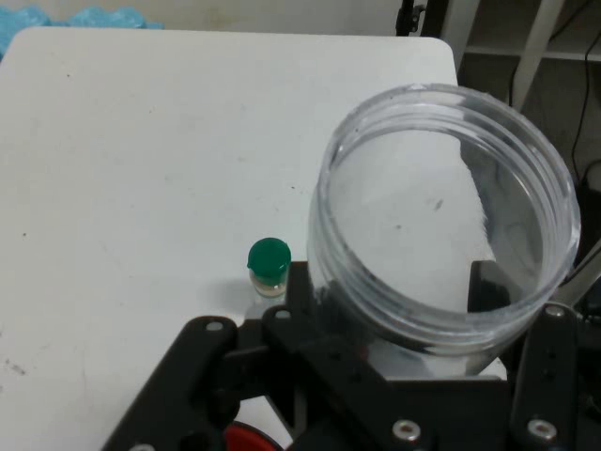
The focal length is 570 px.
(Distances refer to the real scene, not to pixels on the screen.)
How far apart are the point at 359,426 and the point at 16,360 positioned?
52.0 cm

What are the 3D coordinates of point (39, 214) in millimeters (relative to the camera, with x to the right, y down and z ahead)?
(-282, -11, 617)

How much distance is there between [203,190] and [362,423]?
560 millimetres

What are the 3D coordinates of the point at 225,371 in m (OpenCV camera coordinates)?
(-0.018, 0.034, 0.133)

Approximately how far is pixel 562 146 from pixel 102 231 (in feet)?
3.81

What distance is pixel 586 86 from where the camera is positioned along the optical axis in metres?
1.49

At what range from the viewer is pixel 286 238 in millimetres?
603

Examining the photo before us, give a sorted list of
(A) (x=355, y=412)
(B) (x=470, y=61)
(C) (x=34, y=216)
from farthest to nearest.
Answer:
(B) (x=470, y=61) → (C) (x=34, y=216) → (A) (x=355, y=412)

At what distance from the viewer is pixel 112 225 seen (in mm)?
611

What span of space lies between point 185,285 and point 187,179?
13.4cm

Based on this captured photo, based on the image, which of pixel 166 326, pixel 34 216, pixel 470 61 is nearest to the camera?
pixel 166 326

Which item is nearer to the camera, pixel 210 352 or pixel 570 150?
pixel 210 352

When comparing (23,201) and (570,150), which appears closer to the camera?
(23,201)

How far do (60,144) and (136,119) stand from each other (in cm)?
9.1

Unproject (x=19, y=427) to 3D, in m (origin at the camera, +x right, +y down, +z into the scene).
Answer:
(-0.245, 0.177, 0.496)

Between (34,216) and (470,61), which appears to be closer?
(34,216)

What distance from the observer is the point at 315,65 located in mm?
746

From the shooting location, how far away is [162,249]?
0.59m

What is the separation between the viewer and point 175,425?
0.10 metres

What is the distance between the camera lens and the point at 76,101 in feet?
2.33

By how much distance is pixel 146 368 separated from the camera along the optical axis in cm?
52.6

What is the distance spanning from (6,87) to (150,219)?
287mm

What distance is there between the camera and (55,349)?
1.755 ft
